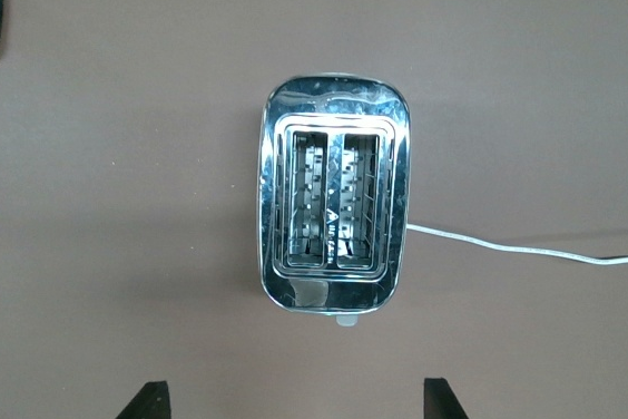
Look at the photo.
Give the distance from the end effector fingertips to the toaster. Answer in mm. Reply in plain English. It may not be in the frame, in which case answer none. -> 298 millimeters from the fingertips.
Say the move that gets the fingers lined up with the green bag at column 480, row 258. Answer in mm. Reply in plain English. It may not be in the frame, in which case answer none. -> none
